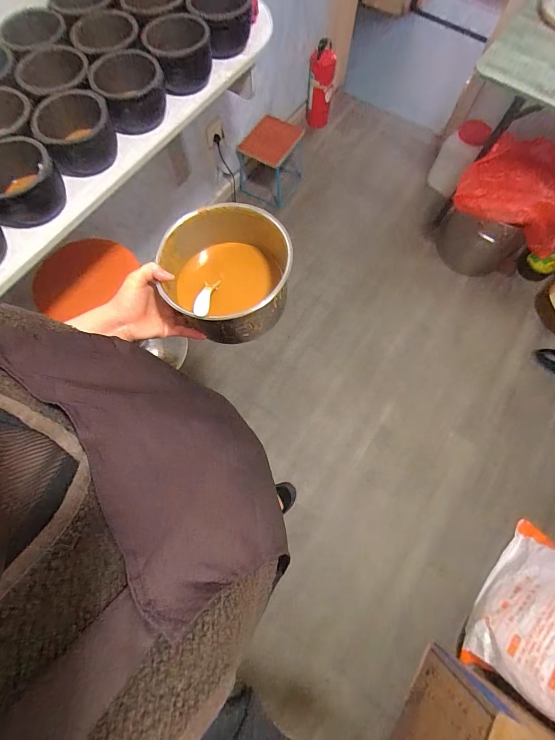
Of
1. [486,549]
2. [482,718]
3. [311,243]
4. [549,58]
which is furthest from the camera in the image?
[311,243]

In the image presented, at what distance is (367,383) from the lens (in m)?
1.474

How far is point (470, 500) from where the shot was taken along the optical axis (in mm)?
1410

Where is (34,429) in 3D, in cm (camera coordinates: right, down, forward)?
(-15.2, 3.7, 21.2)

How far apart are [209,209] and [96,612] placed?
490 mm

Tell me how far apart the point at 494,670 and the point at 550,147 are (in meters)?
1.799

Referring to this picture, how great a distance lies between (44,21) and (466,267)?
5.775 ft

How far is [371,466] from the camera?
1.403 m

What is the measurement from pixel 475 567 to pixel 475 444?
0.480 meters

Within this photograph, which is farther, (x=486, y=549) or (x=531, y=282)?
(x=531, y=282)

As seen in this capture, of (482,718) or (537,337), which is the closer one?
(482,718)

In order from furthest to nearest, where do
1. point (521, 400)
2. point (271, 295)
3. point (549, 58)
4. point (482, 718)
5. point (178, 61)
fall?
point (521, 400) > point (549, 58) > point (482, 718) > point (178, 61) > point (271, 295)

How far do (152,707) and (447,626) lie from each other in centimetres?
150.5

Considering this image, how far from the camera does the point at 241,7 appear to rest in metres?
0.700

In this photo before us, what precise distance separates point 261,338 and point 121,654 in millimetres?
1402

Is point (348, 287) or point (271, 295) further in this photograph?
point (348, 287)

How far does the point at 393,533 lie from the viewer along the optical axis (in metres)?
1.294

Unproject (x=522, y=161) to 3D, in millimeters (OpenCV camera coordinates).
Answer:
(932, -794, 1288)

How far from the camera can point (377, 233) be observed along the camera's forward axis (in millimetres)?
1802

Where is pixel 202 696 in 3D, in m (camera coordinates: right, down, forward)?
(-0.037, 0.160, 0.166)

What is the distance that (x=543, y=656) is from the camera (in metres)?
0.964

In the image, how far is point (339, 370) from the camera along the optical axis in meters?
1.501

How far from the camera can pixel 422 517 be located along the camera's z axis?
138.2cm
